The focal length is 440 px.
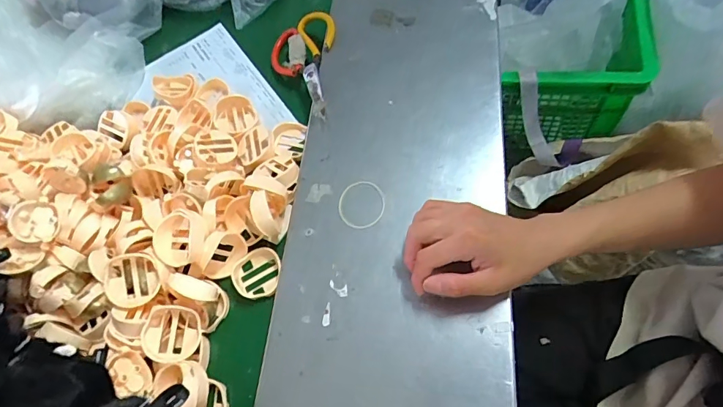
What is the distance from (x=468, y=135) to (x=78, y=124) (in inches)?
21.61

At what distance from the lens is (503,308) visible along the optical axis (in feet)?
1.362

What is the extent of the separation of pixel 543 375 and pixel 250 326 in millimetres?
329

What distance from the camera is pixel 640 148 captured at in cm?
67.0

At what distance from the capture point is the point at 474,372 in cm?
39.9

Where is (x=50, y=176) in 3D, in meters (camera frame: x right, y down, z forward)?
(-0.361, -0.032, 0.506)

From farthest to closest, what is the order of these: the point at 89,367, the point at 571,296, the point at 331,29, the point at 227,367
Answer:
the point at 331,29 > the point at 571,296 > the point at 227,367 > the point at 89,367

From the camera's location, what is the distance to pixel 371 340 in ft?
1.398

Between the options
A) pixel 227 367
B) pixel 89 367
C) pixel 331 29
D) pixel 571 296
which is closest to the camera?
pixel 89 367

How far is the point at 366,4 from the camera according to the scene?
0.656 metres

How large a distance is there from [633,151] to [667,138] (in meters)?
0.050

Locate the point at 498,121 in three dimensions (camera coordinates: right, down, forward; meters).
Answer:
(0.162, -0.096, 0.515)

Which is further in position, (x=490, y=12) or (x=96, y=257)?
(x=490, y=12)

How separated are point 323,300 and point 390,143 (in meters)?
0.202

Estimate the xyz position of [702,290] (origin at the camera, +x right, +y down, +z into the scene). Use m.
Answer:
(0.361, 0.092, 0.461)

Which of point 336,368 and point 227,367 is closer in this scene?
point 336,368

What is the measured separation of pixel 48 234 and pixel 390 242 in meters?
0.380

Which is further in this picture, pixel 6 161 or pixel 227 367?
pixel 6 161

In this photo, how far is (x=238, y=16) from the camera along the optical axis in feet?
2.288

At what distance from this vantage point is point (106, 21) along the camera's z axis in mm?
679

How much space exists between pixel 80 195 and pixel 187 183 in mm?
123

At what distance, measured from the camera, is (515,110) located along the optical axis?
2.706ft

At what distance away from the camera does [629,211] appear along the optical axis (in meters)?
0.422
